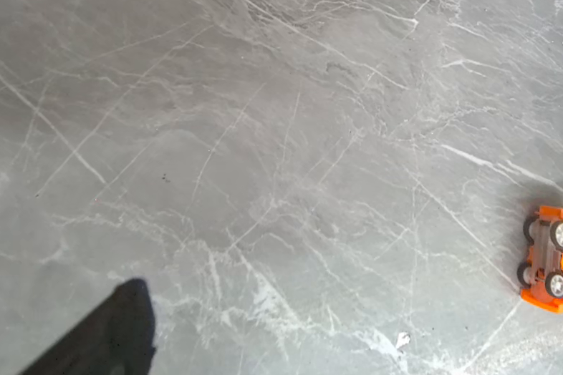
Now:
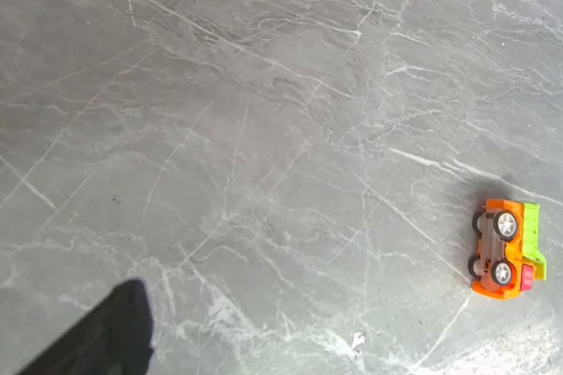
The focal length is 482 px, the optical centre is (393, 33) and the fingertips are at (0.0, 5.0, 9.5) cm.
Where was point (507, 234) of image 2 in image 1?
out of view
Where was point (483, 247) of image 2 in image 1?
[536, 255]
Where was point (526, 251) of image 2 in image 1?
out of view
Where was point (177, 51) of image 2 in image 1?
[231, 29]
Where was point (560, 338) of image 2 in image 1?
out of view
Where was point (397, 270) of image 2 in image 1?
[444, 272]
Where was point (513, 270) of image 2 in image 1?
out of view
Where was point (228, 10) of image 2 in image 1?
out of view
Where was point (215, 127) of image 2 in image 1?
[266, 111]
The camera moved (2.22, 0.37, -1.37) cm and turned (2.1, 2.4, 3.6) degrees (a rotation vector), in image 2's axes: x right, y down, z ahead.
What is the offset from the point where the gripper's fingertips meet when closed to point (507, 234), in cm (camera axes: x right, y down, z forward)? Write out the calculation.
In image 1: out of view, so can't triangulate
Depth ≈ 25.6 cm
Right of the camera ≈ 6.1 cm
Down from the camera ≈ 10.1 cm
From the fingertips = (right, down, depth) - fingertips = (6.1, 10.1, 25.6) - (0.0, 5.0, 9.5) = (6.1, 5.1, 16.1) cm
Between the fingers? no
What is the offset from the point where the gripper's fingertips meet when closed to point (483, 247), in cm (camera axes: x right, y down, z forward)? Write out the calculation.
In image 1: (536, 255)
Lens distortion: small
Corrected for the turn = (536, 255) rotated by (-2.1, -2.4, -3.6) degrees = (531, 265)
Disparity in x = 531 - 483 = 48 px
Pixels from centre = 531 - 393 = 138 px
Depth = (focal length × move right - pixels from centre × move ahead) / disparity = (482 × 2.22 - 138 × (-1.37)) / 48 = (1070.04 - (-189.06)) / 48 = 1259.1 / 48 = 26.2 cm
Right of the camera ≈ 4.9 cm
Down from the camera ≈ 11.0 cm
From the fingertips = (right, down, depth) - fingertips = (4.9, 11.0, 26.2) - (0.0, 5.0, 9.5) = (4.9, 6.0, 16.7) cm
Between the fingers? no
